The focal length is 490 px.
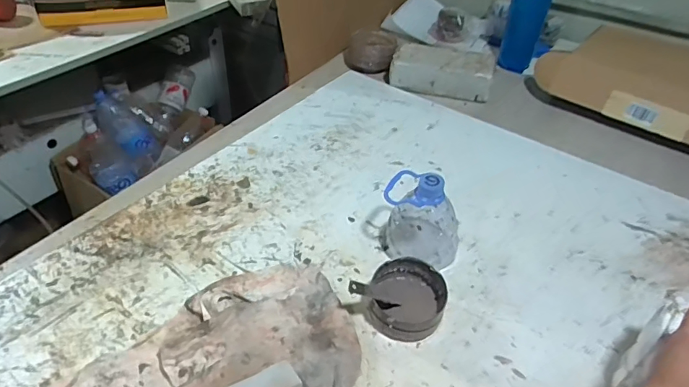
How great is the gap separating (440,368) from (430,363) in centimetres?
1.2

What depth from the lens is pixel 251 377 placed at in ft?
1.623

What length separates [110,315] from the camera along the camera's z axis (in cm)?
57.7

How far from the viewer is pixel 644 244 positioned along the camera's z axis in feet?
2.305

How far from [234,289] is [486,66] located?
2.285 feet

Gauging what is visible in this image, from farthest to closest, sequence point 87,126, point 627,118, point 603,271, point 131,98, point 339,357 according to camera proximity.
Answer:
point 131,98 > point 87,126 > point 627,118 > point 603,271 > point 339,357

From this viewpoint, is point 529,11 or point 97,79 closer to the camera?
point 529,11

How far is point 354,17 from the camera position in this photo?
3.815 feet

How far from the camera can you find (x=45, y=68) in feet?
3.669

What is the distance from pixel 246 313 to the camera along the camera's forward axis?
56.5 cm

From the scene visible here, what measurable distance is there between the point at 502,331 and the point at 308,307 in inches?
9.24

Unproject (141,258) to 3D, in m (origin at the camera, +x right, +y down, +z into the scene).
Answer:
(-0.269, 0.086, 0.645)

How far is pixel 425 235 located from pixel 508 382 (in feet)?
0.743

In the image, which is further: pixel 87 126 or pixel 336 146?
pixel 87 126

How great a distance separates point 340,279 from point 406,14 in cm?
95.6

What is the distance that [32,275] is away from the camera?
0.615m

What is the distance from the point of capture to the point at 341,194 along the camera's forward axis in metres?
0.770

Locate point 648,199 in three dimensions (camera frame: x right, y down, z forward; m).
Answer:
(0.467, 0.009, 0.748)

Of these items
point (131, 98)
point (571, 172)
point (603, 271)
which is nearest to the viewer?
point (603, 271)

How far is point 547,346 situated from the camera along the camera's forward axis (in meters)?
0.570

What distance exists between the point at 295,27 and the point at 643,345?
0.839 metres

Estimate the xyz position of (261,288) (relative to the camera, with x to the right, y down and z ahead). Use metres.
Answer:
(-0.104, 0.119, 0.608)

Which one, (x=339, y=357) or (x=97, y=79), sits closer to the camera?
(x=339, y=357)
